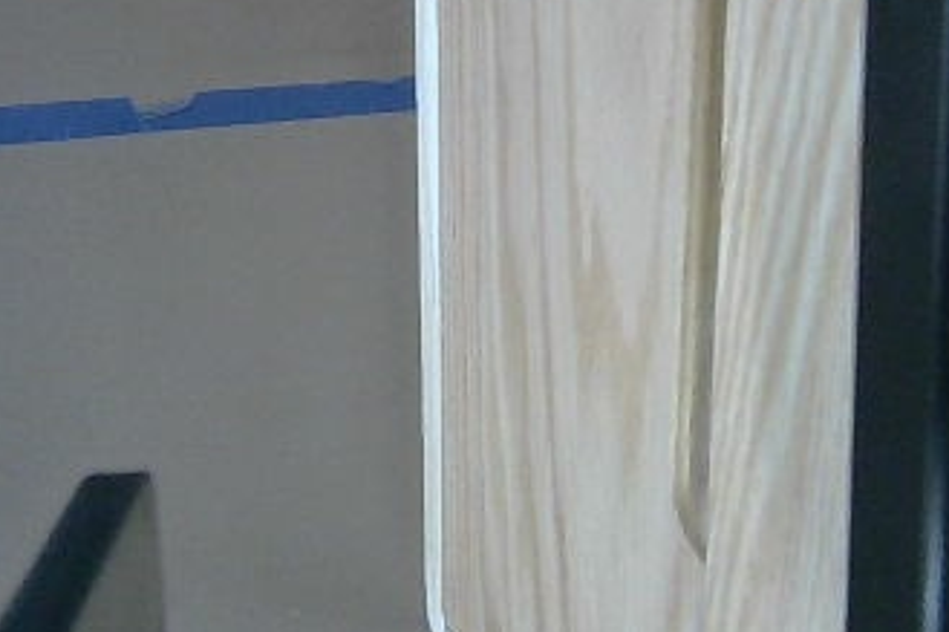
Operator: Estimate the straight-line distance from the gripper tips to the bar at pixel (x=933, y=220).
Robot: 5.8cm in a straight line.
